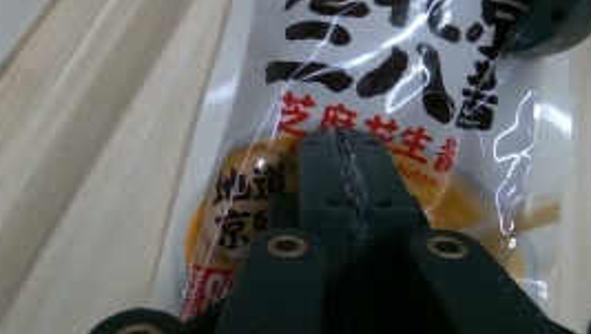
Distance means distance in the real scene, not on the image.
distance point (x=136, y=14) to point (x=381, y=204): 8 cm.
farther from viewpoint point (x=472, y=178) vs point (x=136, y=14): Point (x=136, y=14).
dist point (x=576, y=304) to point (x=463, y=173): 5 cm.
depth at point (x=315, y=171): 8 cm.
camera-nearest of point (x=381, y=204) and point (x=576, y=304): Point (x=381, y=204).
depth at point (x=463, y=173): 9 cm.
